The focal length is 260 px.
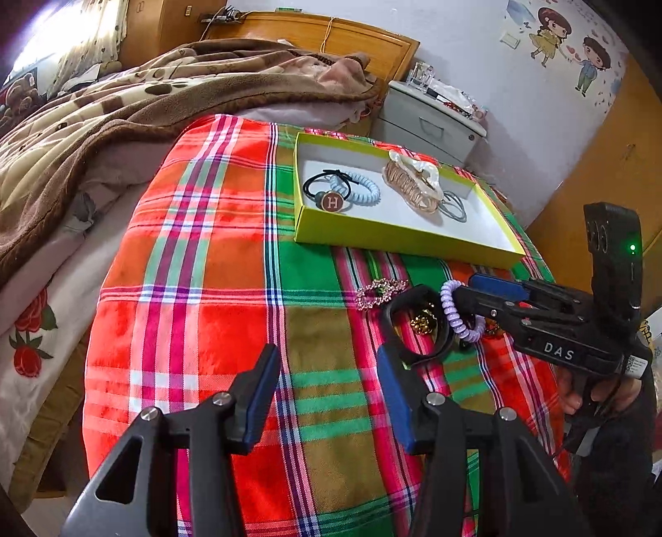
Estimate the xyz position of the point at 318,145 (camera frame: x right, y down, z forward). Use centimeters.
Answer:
(-1.1, -16.2, 26.5)

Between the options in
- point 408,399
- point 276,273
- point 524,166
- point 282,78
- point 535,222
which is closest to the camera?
point 408,399

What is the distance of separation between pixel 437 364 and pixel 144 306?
0.201 metres

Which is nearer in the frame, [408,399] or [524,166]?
[408,399]

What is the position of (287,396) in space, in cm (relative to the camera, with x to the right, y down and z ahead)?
(-2.2, 6.1, 12.7)

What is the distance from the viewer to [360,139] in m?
0.355

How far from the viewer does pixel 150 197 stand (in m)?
0.179

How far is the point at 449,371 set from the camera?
0.164 metres

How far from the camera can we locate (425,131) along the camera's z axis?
77.0 centimetres

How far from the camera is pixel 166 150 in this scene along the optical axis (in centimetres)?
30.6

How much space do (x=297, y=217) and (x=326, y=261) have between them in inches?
1.58

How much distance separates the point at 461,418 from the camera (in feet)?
0.212

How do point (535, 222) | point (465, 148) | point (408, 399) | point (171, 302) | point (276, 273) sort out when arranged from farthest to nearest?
point (535, 222)
point (465, 148)
point (276, 273)
point (171, 302)
point (408, 399)

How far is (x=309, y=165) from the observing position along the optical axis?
0.876 ft

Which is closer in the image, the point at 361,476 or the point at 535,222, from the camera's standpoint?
the point at 361,476

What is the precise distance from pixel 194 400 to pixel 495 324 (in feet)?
0.798

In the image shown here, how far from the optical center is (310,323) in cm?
15.6

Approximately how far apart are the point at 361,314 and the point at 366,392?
2.10 inches

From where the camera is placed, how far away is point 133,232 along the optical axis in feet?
0.504

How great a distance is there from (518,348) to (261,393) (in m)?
0.140

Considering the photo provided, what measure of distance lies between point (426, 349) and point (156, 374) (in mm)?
175

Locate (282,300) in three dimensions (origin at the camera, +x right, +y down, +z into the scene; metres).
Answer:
(-0.029, 0.010, 0.160)

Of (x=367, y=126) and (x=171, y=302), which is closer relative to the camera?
(x=171, y=302)
